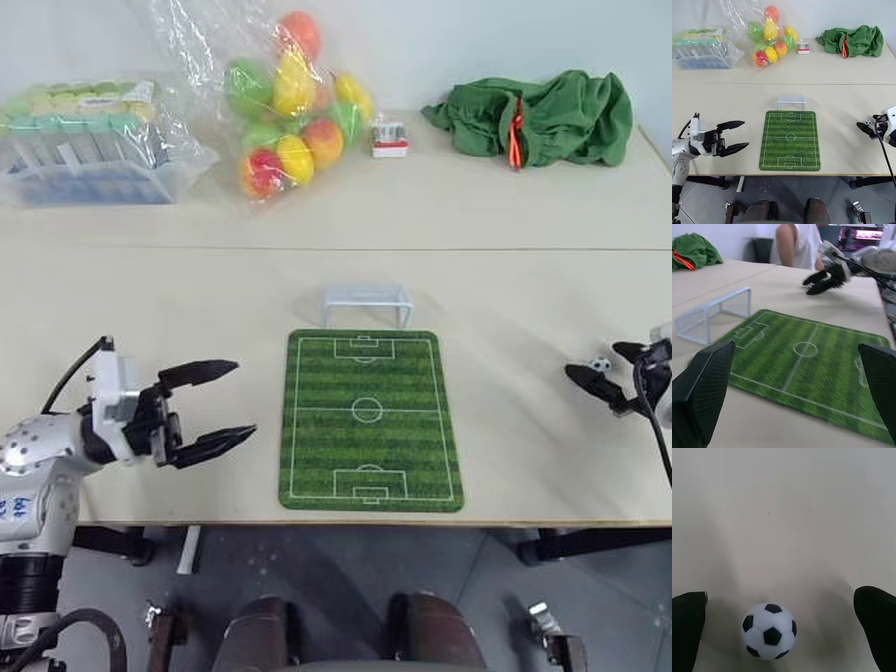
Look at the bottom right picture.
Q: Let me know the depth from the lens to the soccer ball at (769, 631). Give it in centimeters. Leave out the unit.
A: 7.9
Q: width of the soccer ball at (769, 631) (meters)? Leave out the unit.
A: 0.021
